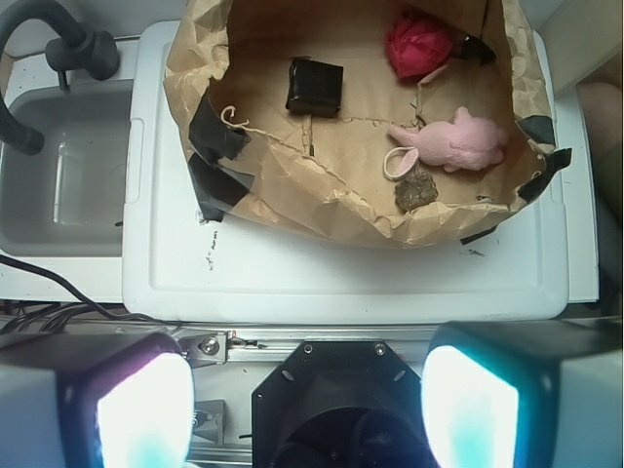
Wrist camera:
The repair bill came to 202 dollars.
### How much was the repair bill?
The repair bill was 202 dollars.

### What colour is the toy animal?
The toy animal is pink.

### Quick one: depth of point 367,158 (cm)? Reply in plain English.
It's 29.8cm away.

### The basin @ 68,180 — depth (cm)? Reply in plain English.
Looks like 38.7cm.

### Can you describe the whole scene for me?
An open brown paper bag with black tape on its edges rests on a white plastic surface, holding a pink toy animal, a crumpled red item, a small black block and a small brownish lump. A grey sink with a dark tap is on the left. Along the bottom are metal rails, dark machine parts and two brightly glowing gripper fingers.

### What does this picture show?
It shows a view down onto an open paper bag with a few small objects inside, next to a sink and above some robot hardware.

